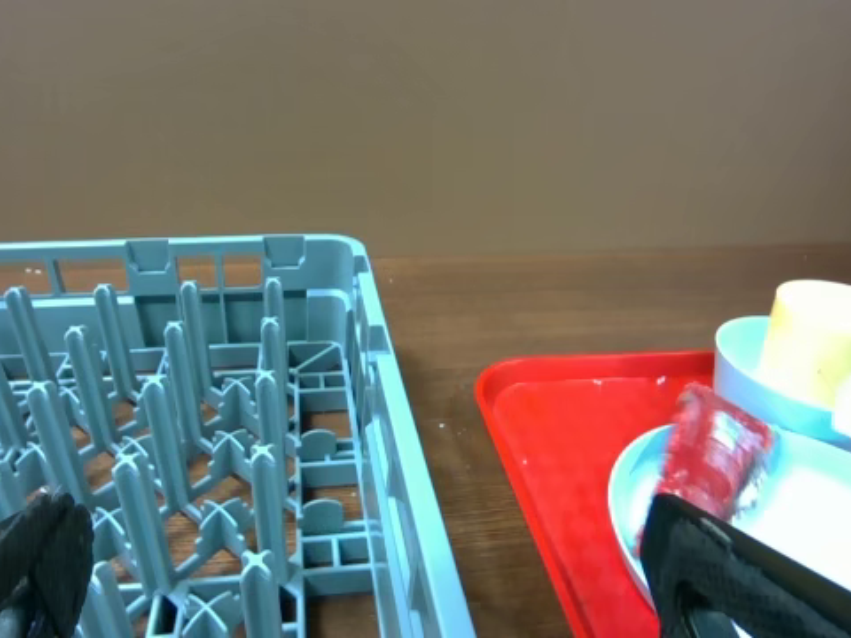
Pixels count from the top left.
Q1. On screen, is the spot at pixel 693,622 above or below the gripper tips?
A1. Below.

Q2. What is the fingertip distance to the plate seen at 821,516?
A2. 34.0 cm.

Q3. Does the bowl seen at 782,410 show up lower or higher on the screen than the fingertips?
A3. Higher.

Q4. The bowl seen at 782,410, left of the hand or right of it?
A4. Right.

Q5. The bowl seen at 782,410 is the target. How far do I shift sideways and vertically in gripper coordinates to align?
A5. Right 24.9 cm, then down 12.7 cm.

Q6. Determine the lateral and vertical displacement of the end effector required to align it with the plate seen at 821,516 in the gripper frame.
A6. Right 25.0 cm, then down 16.2 cm.

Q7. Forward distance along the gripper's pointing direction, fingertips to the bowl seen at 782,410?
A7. 21.4 cm.

